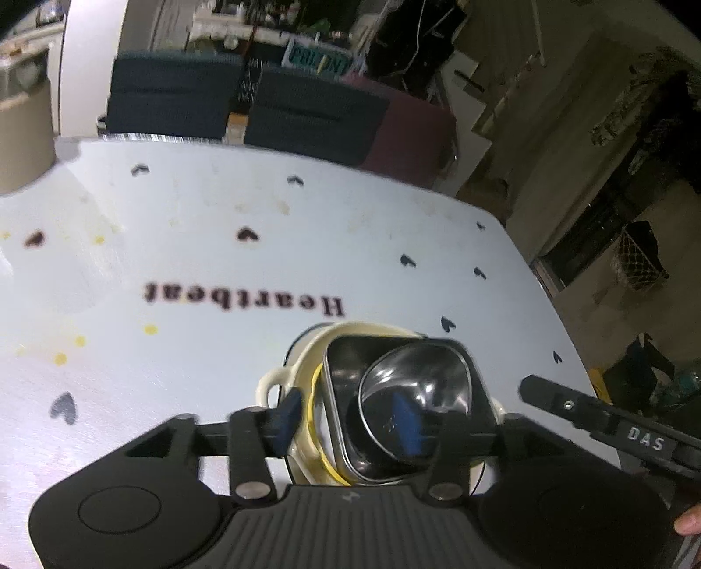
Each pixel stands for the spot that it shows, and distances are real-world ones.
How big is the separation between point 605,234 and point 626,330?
77.5 cm

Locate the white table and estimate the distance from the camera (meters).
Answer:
[175, 245], 0.340 meters

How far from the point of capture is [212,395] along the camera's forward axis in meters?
0.263

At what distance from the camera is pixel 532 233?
2.421 m

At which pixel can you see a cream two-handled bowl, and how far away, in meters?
(298, 374), 0.234 meters

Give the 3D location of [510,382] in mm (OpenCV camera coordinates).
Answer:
(228, 90, 422)

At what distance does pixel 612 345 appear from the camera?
170.2 cm

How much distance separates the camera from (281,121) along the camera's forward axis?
0.784 meters

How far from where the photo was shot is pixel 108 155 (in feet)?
1.261

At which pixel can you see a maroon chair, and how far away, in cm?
(407,131), 176.3 cm

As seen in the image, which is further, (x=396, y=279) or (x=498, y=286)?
(x=498, y=286)

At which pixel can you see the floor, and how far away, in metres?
(595,310), 1.842 metres

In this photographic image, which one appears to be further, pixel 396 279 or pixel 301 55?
pixel 301 55

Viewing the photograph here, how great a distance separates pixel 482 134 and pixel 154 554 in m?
2.601

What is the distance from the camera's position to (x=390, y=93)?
5.025 ft

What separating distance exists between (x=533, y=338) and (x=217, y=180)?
0.584 meters

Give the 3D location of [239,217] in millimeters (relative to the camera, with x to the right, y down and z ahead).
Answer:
(-148, -137, 407)

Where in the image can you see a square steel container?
(346,363)

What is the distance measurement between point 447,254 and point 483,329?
6.15 inches

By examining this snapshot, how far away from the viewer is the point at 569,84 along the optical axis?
162.4 cm

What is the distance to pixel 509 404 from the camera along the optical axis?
395mm

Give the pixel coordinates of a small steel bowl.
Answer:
(416, 394)

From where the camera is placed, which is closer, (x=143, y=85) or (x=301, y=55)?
(x=143, y=85)
